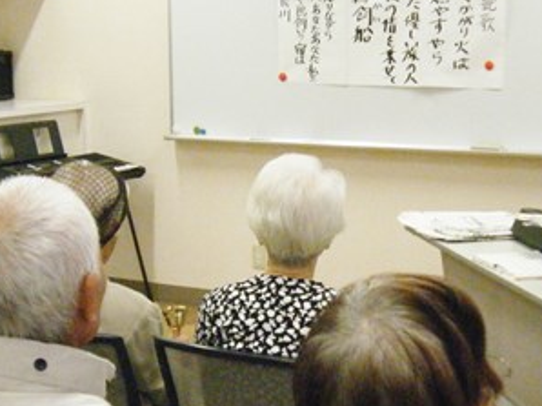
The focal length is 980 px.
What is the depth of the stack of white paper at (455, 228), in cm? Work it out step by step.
Edge pixels: (398, 220), (514, 220)
True size ≈ 38.2 cm
Size in pixels = 514 - 398 = 116 px
Distance = focal length * true size / size in pixels = 980 * 38.2 / 116 = 322.7 cm
